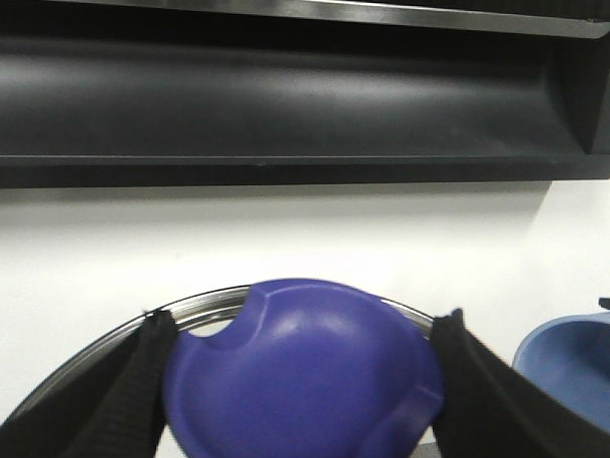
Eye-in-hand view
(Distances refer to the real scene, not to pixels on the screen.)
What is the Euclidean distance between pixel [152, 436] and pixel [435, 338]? 6.1 centimetres
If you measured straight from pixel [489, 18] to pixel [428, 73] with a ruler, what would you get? 6.4 centimetres
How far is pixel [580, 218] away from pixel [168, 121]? 42.2 centimetres
